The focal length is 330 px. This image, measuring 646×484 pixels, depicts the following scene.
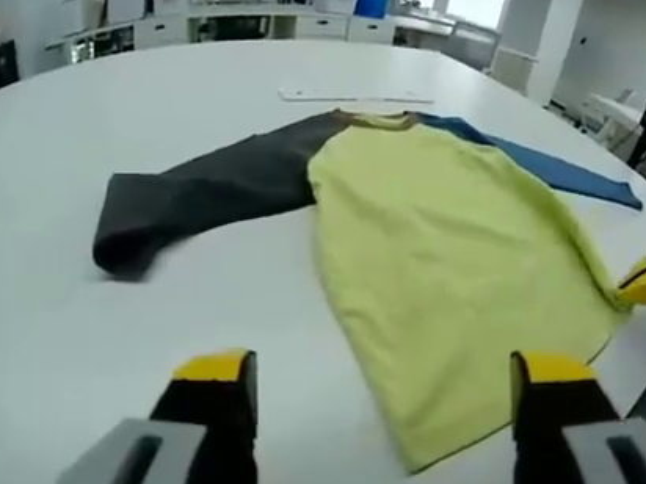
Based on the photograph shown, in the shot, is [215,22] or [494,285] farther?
[215,22]

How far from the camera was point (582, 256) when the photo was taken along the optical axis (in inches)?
10.66

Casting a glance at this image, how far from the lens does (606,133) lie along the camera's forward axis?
163.7 centimetres

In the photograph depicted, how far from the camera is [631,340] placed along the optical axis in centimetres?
19.0

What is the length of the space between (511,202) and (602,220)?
0.538ft

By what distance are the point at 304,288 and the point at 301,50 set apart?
0.82 meters

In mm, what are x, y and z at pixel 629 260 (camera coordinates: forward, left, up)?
(270, -365, -33)

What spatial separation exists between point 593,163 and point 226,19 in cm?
325.5

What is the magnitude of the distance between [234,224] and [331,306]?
11.2 cm

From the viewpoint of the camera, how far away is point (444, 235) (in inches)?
11.06

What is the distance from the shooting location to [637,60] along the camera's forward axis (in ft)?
8.12

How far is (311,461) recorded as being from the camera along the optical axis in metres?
0.15

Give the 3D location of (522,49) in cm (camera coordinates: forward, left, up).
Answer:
(328.8, -261.5, 261.1)

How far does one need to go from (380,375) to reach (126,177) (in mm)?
282

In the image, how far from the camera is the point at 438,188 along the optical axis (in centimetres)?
33.6

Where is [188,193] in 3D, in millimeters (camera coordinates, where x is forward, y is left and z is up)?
(271, 119, 40)

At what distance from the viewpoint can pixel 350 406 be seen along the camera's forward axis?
0.17 meters

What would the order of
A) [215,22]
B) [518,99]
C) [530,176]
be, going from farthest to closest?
[215,22] → [518,99] → [530,176]

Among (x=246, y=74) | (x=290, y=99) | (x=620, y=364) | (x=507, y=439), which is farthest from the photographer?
(x=246, y=74)

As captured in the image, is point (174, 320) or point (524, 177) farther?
point (524, 177)

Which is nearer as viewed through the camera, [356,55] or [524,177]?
[524,177]

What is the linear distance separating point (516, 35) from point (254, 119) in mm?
4761

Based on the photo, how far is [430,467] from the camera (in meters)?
0.14
